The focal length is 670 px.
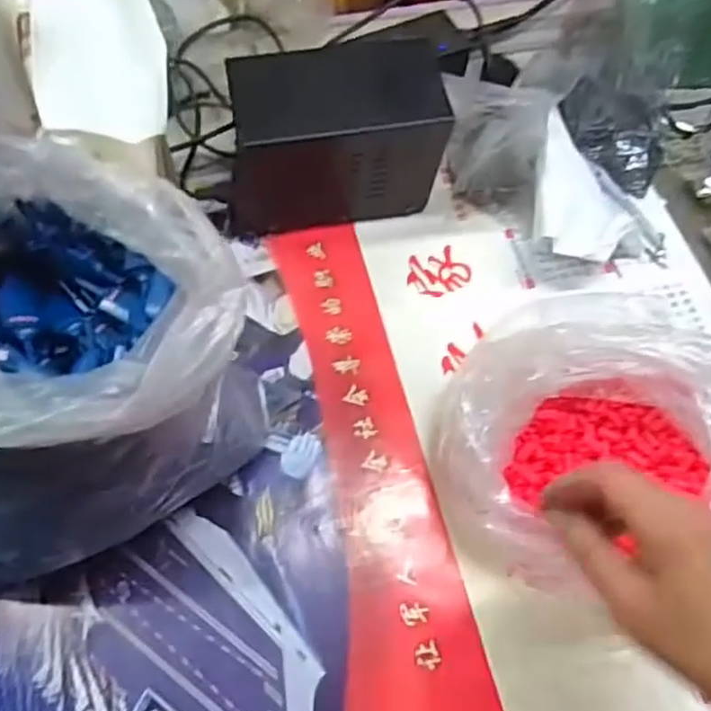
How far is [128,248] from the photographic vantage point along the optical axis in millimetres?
376

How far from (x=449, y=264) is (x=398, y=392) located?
0.419 feet

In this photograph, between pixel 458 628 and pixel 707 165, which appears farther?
pixel 707 165

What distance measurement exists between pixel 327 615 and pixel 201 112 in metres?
0.44

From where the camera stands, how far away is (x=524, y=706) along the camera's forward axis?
1.516 feet

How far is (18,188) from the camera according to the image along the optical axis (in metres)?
0.37

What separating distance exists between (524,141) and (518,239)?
78mm

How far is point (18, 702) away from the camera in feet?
1.31

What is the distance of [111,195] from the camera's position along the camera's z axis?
35.8 centimetres

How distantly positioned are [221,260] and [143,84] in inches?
5.45

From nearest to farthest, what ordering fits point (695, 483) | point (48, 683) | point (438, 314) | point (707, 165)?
point (48, 683)
point (695, 483)
point (438, 314)
point (707, 165)

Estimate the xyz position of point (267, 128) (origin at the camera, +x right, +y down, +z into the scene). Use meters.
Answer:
(-0.069, -0.175, 0.550)

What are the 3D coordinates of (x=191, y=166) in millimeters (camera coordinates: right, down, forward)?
(-142, -161, 606)

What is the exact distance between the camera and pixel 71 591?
1.421 feet

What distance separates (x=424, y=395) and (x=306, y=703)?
23.2cm

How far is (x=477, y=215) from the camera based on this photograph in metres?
0.60

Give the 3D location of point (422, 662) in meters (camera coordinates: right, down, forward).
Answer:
(0.043, 0.198, 0.415)

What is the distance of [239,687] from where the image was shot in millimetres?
406

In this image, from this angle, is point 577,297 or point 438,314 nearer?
point 577,297

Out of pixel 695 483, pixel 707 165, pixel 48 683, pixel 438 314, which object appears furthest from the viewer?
pixel 707 165

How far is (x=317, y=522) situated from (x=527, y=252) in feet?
0.96

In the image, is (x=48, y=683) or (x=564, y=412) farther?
(x=564, y=412)

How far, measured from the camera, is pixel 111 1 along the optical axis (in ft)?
1.40
